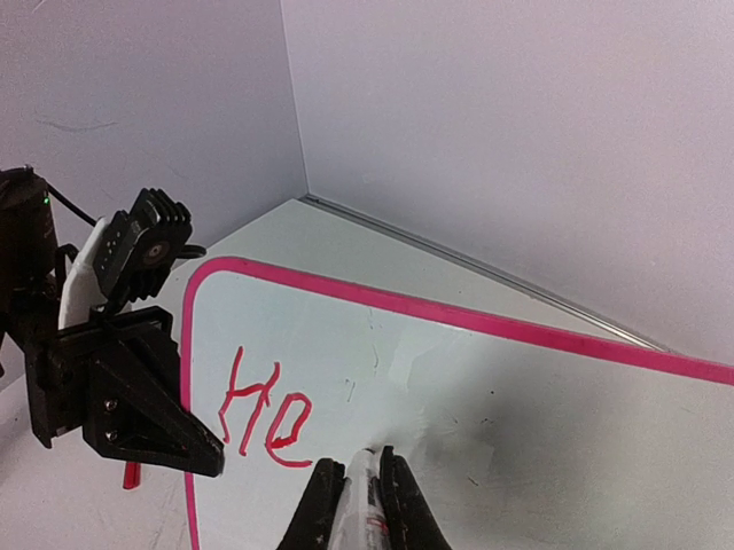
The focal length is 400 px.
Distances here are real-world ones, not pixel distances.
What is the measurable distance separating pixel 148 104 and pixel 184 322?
0.47m

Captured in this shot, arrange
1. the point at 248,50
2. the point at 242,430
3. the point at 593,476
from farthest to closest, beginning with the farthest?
the point at 248,50
the point at 242,430
the point at 593,476

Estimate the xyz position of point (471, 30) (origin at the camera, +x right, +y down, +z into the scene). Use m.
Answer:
(0.135, -0.291, 0.395)

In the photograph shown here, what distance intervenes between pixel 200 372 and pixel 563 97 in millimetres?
435

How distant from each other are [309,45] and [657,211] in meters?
0.57

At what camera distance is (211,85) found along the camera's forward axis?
54.4 cm

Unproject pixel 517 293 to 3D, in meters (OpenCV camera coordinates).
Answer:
(0.212, 0.025, 0.497)

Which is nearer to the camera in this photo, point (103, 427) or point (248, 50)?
point (103, 427)

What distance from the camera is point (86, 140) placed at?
43.1 cm

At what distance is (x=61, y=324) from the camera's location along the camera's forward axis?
6.63 inches

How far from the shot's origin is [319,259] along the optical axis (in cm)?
58.5

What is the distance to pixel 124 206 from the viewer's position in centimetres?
51.3

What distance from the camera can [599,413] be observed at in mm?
110

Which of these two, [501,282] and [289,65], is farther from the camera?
[289,65]

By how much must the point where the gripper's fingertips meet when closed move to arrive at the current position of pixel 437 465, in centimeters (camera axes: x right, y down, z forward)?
(2.7, 1.8, 3.7)

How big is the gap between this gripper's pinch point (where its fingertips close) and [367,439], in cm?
4.8

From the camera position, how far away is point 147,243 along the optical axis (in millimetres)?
161

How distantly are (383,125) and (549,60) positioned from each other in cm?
27.9

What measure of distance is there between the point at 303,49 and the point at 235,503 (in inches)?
25.78

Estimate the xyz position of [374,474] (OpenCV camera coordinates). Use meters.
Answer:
(0.004, 0.048, 0.086)

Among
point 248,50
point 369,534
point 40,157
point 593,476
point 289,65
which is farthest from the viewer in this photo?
point 289,65

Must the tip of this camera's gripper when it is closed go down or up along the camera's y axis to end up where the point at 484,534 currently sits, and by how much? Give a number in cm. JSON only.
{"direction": "down", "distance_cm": 4.7}

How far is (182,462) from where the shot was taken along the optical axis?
0.547 ft

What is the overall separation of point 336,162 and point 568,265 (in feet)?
1.41

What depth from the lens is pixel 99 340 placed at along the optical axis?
0.17 meters

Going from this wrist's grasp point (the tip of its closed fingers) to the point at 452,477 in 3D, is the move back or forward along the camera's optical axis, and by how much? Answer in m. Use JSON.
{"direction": "forward", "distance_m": 0.035}

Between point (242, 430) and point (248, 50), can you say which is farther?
point (248, 50)
